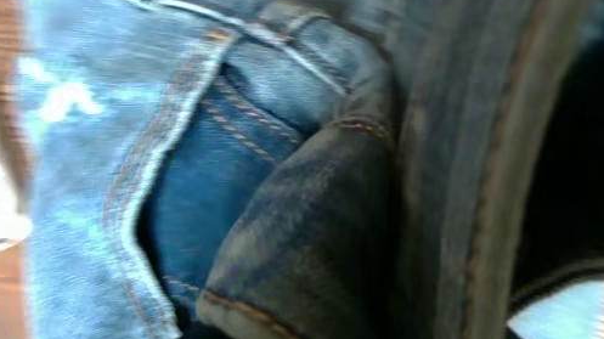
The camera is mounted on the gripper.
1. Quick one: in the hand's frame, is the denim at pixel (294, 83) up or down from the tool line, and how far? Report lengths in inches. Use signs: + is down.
-1.1
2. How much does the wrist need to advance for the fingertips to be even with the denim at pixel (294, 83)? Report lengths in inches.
2.9
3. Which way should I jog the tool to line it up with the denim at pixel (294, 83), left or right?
left
